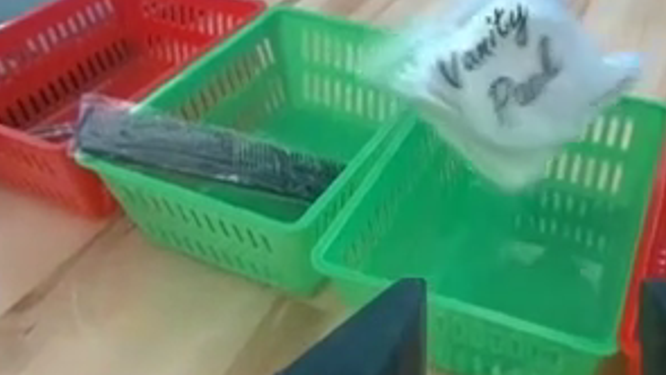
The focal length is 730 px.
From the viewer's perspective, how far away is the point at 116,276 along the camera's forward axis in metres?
0.35

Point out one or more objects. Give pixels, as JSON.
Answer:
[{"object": "clear crinkly packet", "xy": [511, 73]}]

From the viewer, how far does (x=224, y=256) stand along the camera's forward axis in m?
0.33

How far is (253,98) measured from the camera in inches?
16.34

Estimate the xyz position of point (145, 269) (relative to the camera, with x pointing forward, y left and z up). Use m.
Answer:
(0.354, 0.082, -0.037)

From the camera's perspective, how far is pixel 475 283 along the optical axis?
0.32m

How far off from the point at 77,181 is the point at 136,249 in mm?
40

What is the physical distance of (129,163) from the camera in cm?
33.1

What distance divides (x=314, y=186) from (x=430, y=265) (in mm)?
66

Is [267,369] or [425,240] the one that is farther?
[425,240]

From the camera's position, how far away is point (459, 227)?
35.1cm

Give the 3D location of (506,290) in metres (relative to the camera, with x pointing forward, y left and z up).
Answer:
(0.318, -0.077, -0.046)

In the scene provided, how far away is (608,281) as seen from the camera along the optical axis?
1.033ft

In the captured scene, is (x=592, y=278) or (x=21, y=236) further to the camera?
(x=21, y=236)

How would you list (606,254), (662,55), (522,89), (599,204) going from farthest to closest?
1. (662,55)
2. (599,204)
3. (606,254)
4. (522,89)

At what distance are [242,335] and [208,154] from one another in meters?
0.08

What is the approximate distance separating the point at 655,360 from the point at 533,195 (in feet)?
0.92

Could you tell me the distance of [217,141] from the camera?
1.162 ft
